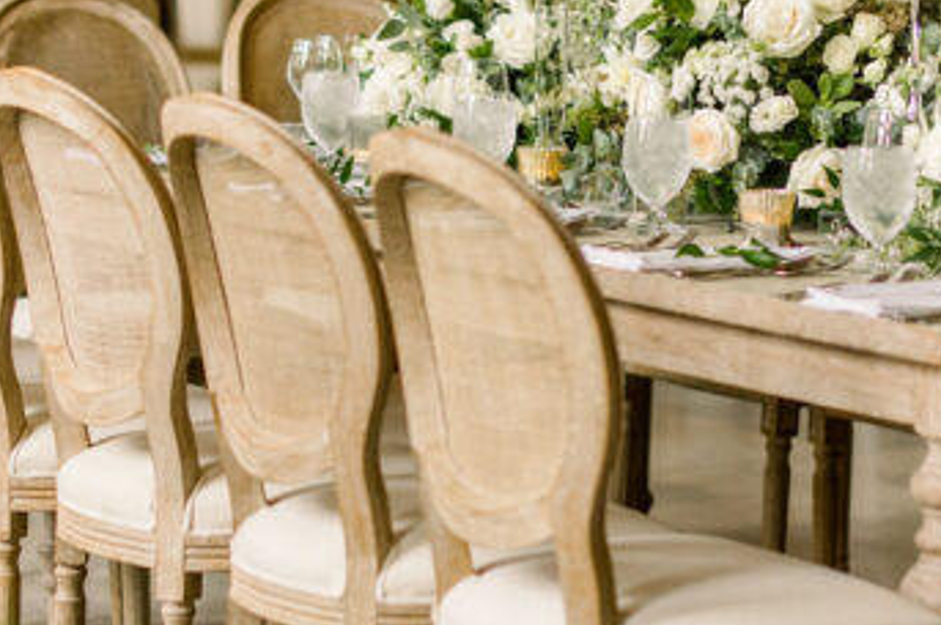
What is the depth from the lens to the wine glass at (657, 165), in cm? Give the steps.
Edge pixels: (657, 111), (657, 236)
True size across the view ≈ 15.6 cm
Size in the image = 236 − 111 = 125 px
Focal length ≈ 3380 px
Depth = focal length × true size / size in the image = 3380 × 15.6 / 125 = 421.8 cm
